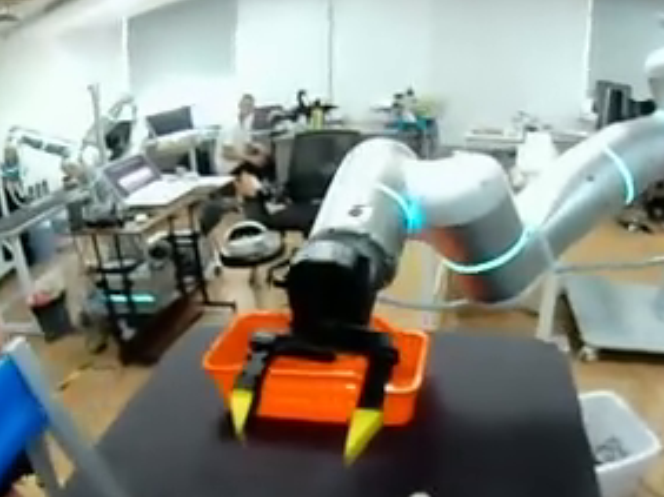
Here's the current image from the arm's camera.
**Question:** depth from camera for the surface at [156, 45]
Roughly is fine.
**Answer:** 572 cm.

**Question:** Say whether the surface at [144, 57] sits closer to the lens than the surface at [498, 48] does.
**Answer:** Nope.

**Question:** distance from the surface at [224, 1] to the surface at [271, 43]? Roughly is fine.
**Answer:** 88 cm.

**Question:** Need the farther of the surface at [224, 1] and the surface at [587, 43] from the camera.
**Answer:** The surface at [224, 1].

**Question:** please estimate depth for the surface at [271, 43]
Roughly is fine.
**Answer:** 537 cm.

**Question:** Please tell me the depth of the surface at [417, 45] as seen from the camera. Roughly is fine.
**Answer:** 496 cm.

